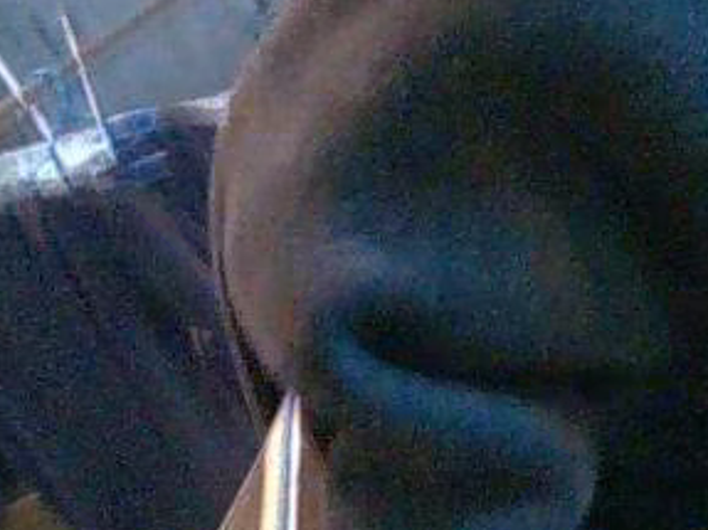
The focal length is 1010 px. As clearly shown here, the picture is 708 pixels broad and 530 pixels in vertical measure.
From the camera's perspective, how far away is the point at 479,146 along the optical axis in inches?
2.49

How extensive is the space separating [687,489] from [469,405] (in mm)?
21

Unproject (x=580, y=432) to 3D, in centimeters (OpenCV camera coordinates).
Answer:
(1.5, 1.1, 6.7)

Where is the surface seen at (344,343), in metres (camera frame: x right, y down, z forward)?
(-0.001, 0.005, 0.065)

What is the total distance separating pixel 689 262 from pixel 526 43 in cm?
1.7

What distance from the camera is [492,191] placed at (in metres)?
0.064

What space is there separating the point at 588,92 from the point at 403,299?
0.017 m

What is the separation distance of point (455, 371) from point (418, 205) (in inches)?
0.43

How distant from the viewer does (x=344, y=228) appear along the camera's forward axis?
0.066 metres

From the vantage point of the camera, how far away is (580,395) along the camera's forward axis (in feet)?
0.218

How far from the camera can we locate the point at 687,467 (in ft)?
0.238

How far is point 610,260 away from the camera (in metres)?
0.063

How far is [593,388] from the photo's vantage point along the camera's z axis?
0.218ft

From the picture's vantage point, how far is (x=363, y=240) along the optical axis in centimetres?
6.5

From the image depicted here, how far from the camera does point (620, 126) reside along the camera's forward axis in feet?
0.197

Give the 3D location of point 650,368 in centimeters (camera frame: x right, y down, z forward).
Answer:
(1.9, 0.7, 6.6)

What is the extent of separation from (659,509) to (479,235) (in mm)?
27
